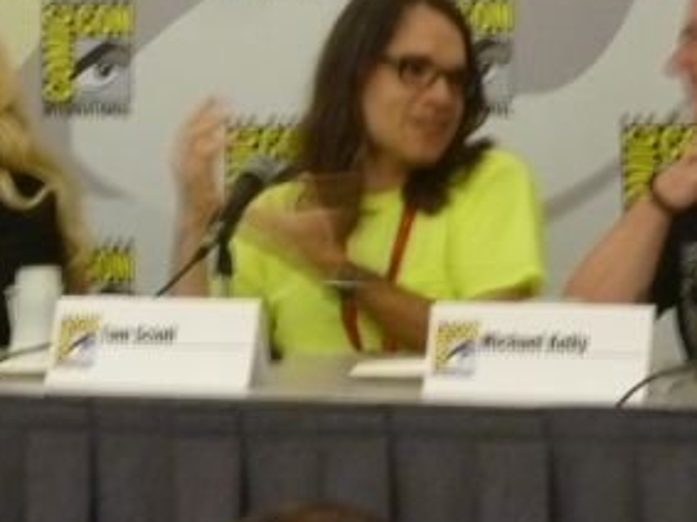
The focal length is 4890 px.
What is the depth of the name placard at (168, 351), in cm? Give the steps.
Opposite edges: (49, 342), (265, 348)
Physical size across the line of sight ≈ 26.4 cm
Size in pixels = √((265 − 49)² + (348 − 342)²) = 216 px
Depth = focal length × physical size / size in pixels = 4890 × 26.4 / 216 = 597.7 cm
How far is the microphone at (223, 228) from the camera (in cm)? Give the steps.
Opposite edges: (259, 159), (167, 295)
Physical size across the line of sight ≈ 21.3 cm
Size in pixels = √((259 − 167)² + (295 − 159)²) = 164 px
Depth = focal length × physical size / size in pixels = 4890 × 21.3 / 164 = 635.1 cm
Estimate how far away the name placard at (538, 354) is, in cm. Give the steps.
Opposite edges: (425, 349), (653, 355)
Physical size across the line of sight ≈ 26.8 cm
Size in pixels = √((653 − 425)² + (355 − 349)²) = 228 px
Depth = focal length × physical size / size in pixels = 4890 × 26.8 / 228 = 574.8 cm
